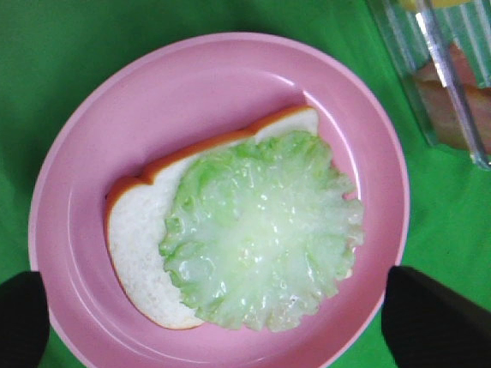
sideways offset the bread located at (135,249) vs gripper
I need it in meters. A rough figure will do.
Roughly 0.04 meters to the left.
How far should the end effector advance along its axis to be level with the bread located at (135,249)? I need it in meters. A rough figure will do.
0.10 meters along the approach axis.
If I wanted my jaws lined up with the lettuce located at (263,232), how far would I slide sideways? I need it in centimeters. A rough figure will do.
Maybe 3 centimeters to the right.
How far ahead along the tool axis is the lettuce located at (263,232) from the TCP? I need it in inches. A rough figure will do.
Around 4 inches to go.
